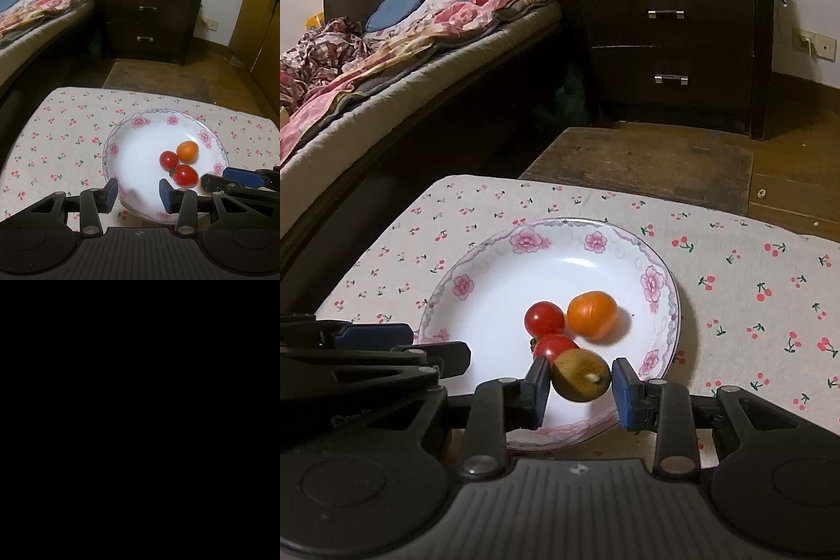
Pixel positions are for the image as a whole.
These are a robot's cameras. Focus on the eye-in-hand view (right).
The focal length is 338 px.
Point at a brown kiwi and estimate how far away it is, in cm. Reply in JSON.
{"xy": [581, 376], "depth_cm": 13.8}
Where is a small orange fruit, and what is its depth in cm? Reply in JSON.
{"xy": [592, 314], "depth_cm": 22.1}
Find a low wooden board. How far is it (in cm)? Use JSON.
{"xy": [643, 163], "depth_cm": 38.4}
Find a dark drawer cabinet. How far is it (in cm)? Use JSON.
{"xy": [670, 46], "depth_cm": 69.9}
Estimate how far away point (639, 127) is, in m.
0.92
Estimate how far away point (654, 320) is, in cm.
22.1
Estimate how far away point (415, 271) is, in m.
0.32
